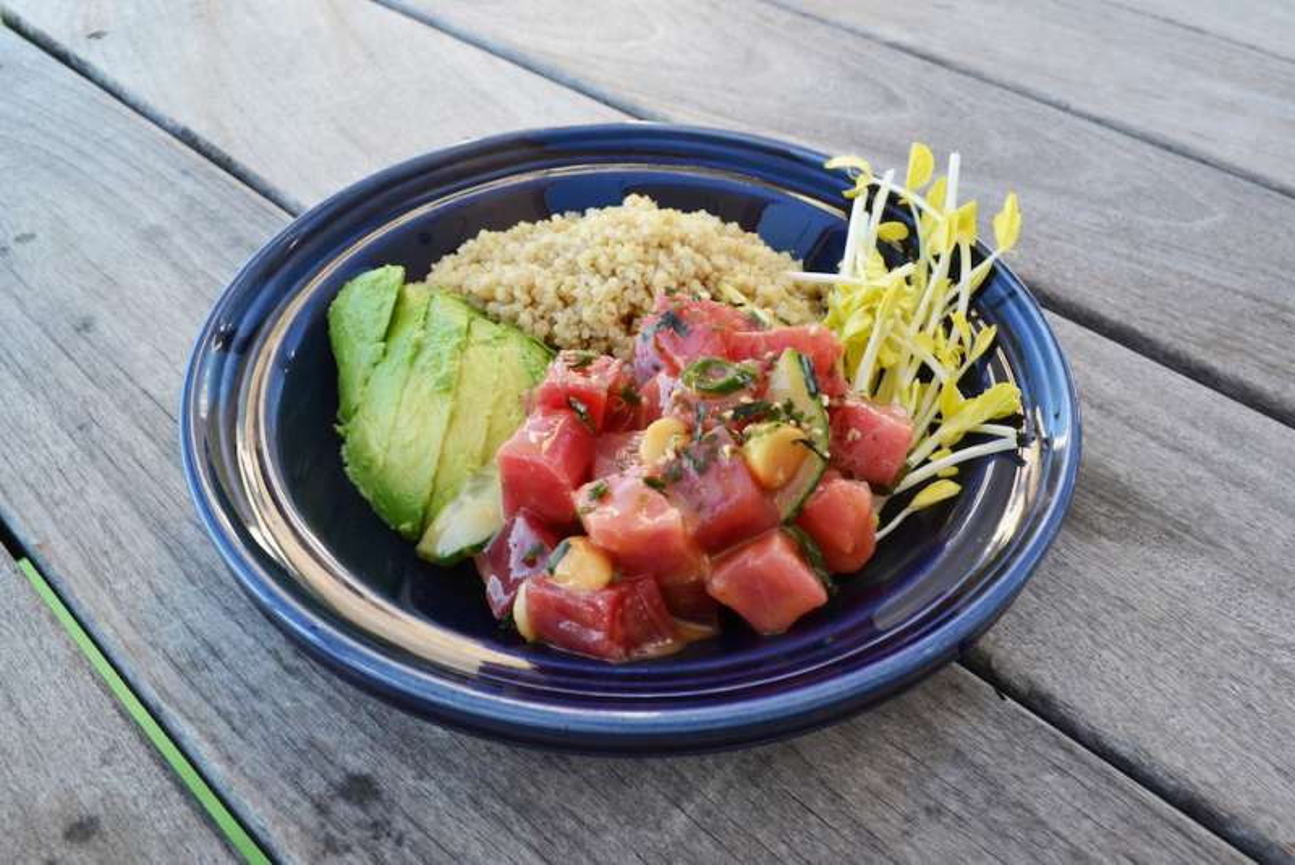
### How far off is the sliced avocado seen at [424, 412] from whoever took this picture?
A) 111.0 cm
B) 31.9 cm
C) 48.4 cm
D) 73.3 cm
C

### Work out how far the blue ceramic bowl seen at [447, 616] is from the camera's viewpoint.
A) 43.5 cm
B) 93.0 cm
A

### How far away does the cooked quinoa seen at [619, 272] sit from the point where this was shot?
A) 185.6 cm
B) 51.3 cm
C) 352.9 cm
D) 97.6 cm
B

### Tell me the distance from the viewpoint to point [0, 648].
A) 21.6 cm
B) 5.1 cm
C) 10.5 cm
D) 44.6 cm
D

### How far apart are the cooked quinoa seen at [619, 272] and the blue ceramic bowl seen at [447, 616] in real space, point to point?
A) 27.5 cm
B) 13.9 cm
B

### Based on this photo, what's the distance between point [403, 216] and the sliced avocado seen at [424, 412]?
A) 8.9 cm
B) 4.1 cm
A

